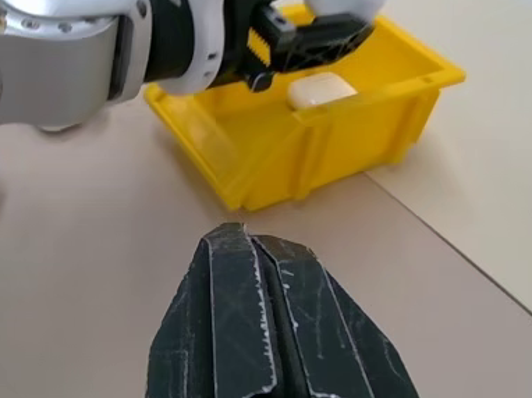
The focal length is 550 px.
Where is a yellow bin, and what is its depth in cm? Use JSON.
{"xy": [263, 153], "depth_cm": 30.0}
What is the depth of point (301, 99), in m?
0.398
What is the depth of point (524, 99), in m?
0.470
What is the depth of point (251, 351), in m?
0.062
